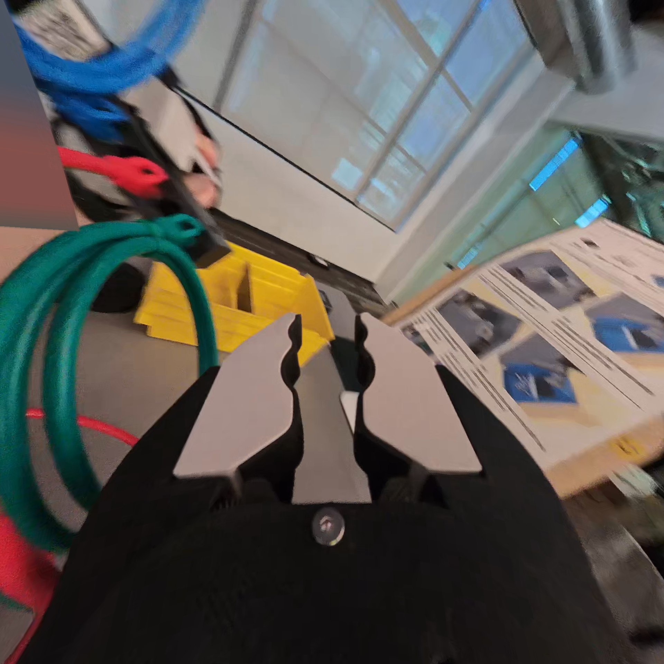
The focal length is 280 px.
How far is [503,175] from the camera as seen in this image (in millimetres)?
3125

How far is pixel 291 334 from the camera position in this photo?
113 millimetres

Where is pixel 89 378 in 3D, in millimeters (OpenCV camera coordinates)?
(-287, 55, 329)

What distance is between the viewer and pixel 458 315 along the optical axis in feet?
1.481

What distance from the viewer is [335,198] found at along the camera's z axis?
3008 millimetres

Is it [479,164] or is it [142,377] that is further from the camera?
[479,164]

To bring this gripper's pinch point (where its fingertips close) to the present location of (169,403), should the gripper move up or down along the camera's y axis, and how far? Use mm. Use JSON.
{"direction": "down", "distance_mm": 99}

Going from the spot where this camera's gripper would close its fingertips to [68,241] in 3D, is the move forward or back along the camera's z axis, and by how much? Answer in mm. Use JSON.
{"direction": "back", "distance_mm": 65}

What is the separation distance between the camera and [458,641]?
38 mm

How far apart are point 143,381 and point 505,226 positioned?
4914 mm

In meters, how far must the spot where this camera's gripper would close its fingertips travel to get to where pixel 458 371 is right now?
0.331

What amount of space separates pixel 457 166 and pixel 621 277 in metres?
3.463

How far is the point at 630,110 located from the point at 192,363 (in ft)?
11.945

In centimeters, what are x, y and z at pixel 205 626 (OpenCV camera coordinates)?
(-1.8, 4.2, 4.0)

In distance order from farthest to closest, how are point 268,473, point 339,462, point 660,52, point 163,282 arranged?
point 660,52
point 163,282
point 339,462
point 268,473

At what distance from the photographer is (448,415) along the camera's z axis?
0.076m

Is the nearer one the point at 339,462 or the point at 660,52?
the point at 339,462

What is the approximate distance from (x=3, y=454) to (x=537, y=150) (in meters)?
4.111

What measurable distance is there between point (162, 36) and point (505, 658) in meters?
0.223

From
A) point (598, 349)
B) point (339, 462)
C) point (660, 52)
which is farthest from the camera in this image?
point (660, 52)

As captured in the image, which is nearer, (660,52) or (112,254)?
(112,254)

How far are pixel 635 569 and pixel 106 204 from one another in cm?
387.2

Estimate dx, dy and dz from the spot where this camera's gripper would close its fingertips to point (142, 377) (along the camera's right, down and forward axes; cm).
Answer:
(-24.7, 6.7, 22.1)

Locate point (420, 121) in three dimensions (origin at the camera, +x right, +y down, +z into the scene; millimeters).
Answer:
(889, -2122, 2813)

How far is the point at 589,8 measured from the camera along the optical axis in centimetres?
192.7

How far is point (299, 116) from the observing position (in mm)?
2480

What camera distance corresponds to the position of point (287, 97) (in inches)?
93.00
